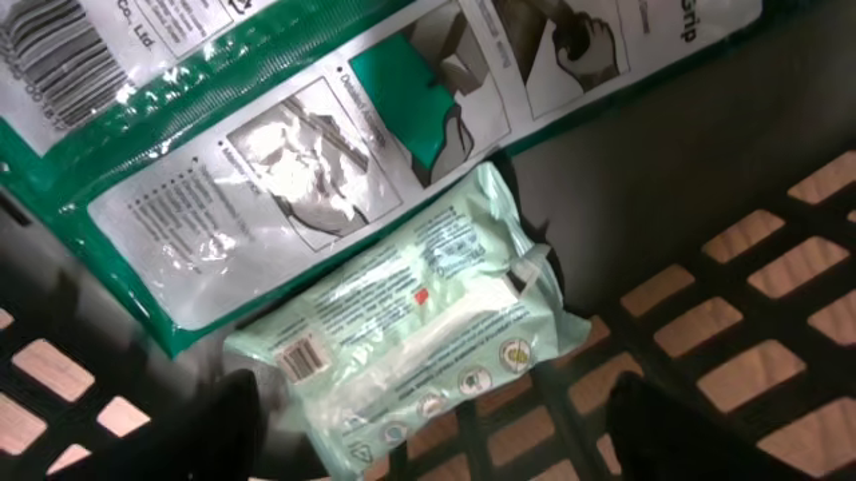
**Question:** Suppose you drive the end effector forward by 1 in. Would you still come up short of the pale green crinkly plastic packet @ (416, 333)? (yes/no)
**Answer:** yes

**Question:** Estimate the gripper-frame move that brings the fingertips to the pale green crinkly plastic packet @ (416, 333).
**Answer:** 0.2 in to the left / 1.3 in down / 2.5 in forward

